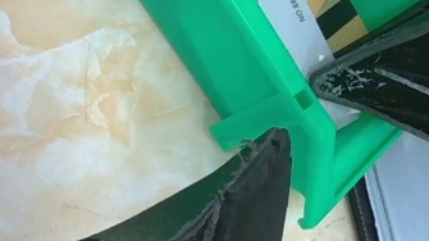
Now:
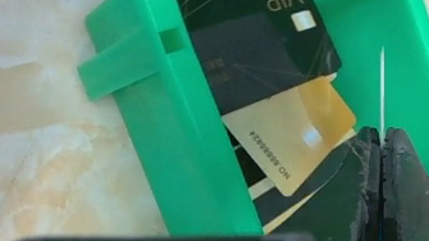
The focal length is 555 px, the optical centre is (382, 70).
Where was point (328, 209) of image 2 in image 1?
on the gripper
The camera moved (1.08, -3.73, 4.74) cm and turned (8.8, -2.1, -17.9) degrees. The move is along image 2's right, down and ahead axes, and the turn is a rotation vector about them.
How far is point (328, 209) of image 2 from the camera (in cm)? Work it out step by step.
In image 1: it moves with the camera, so can't triangulate
Depth by eye ≈ 9.1 cm
